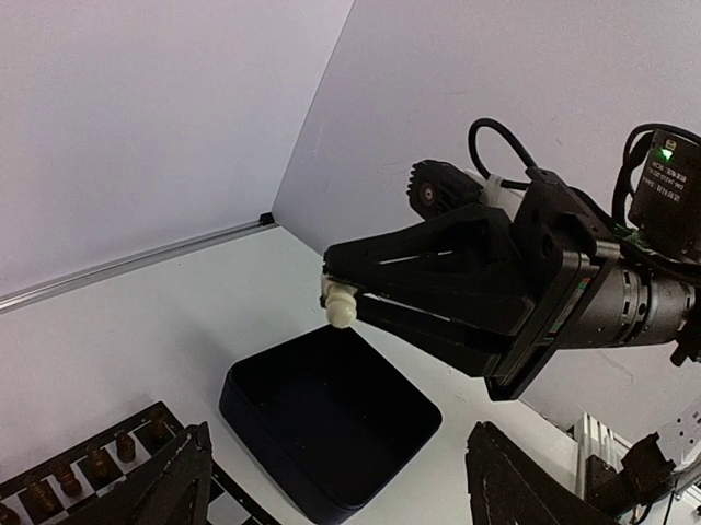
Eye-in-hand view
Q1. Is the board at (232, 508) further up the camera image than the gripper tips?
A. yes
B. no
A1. B

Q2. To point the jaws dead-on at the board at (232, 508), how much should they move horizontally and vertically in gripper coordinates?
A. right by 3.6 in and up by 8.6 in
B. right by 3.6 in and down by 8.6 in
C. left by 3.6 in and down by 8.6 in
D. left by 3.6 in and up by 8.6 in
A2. C

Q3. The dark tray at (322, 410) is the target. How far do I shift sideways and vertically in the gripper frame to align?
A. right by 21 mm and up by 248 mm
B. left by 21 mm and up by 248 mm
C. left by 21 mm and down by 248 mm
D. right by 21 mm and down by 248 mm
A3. C

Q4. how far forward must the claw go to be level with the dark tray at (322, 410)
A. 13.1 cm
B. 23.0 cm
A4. B

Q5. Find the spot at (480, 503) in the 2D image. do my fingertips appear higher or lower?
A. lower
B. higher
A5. B

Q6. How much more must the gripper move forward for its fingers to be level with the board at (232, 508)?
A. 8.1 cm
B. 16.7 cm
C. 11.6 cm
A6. A

